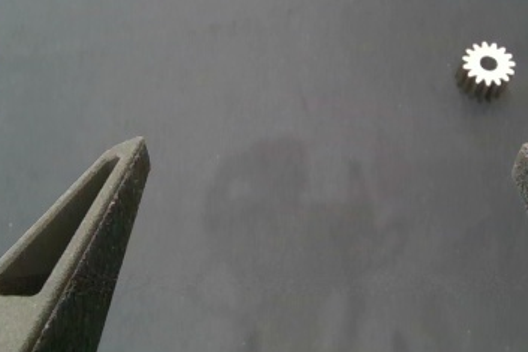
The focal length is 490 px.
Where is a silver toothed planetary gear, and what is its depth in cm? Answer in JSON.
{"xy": [486, 71], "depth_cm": 40.0}
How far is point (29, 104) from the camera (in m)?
0.443
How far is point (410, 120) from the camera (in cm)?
41.7
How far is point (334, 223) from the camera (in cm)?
38.8
